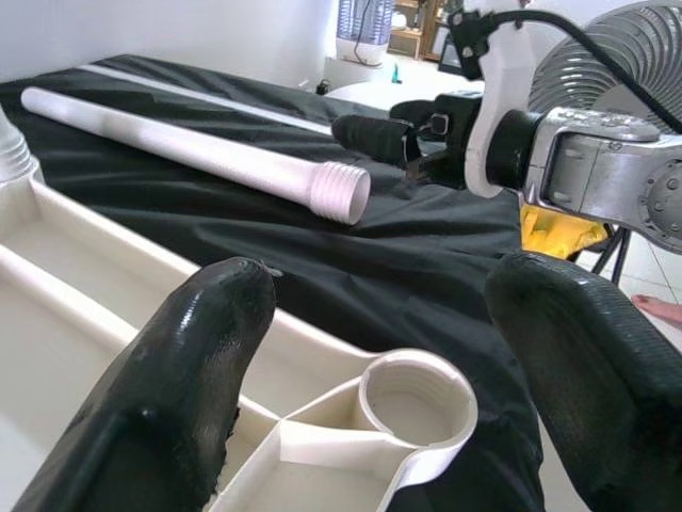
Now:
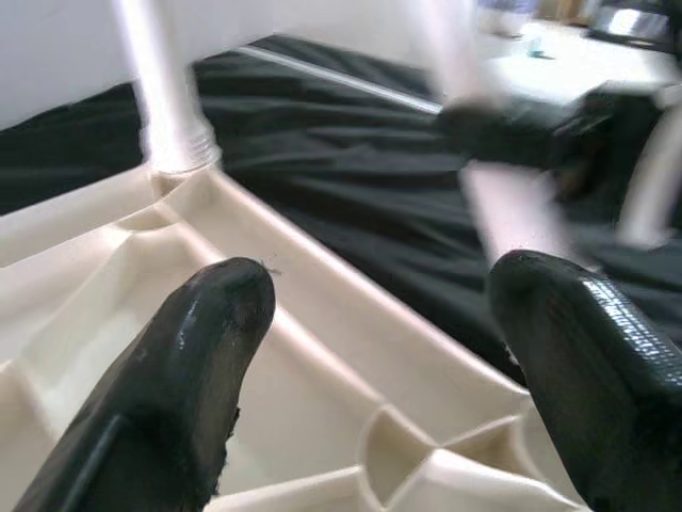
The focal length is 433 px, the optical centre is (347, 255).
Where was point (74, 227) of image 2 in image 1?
out of view
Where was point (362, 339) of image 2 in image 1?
hidden
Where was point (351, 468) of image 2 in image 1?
hidden
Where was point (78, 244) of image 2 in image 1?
out of view
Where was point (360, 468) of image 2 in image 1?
hidden
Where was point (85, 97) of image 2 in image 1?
out of view
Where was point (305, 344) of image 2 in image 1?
hidden
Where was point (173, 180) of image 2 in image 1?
out of view
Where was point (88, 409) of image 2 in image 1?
on the gripper
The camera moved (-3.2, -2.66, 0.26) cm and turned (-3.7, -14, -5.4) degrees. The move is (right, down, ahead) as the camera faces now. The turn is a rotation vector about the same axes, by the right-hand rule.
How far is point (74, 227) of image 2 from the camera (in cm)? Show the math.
Match in image 1: out of view, so can't triangulate
Depth: about 34.0 cm
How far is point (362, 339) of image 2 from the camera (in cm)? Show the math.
Match in image 1: hidden, so can't triangulate
Depth: about 27.6 cm
